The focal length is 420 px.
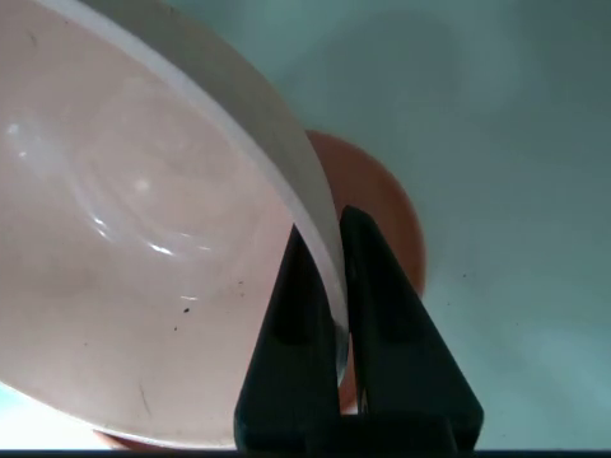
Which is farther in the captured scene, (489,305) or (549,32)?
(549,32)

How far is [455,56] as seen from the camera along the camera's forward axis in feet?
0.822

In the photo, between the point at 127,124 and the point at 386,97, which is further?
the point at 386,97

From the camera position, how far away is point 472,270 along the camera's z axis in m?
0.168

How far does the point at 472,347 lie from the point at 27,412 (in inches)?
7.28

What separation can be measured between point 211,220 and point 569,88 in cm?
19.8

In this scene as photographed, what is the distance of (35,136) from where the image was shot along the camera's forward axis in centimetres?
13.8

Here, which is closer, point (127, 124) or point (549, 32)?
point (127, 124)

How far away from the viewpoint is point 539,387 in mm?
139

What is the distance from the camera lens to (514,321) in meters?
0.153

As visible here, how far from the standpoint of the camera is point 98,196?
15.3 cm

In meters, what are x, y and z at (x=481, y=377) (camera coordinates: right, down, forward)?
(0.061, 0.052, 0.145)

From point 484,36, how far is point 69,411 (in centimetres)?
28.9

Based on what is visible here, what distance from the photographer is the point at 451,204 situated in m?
0.189

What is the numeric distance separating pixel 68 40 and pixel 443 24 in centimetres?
23.2

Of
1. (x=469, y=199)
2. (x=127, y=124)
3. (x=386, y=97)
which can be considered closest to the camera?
(x=127, y=124)

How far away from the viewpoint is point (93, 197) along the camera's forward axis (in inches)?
6.05

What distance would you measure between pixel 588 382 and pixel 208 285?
136mm

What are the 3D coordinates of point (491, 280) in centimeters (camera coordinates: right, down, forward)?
(7.3, 2.0, 16.4)

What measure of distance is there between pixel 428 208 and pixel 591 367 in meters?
0.086

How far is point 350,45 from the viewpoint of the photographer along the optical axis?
279 millimetres

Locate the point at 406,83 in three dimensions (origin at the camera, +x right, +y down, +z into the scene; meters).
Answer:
(0.060, -0.086, 0.247)

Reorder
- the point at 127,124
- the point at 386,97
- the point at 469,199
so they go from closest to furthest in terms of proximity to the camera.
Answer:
the point at 127,124 → the point at 469,199 → the point at 386,97
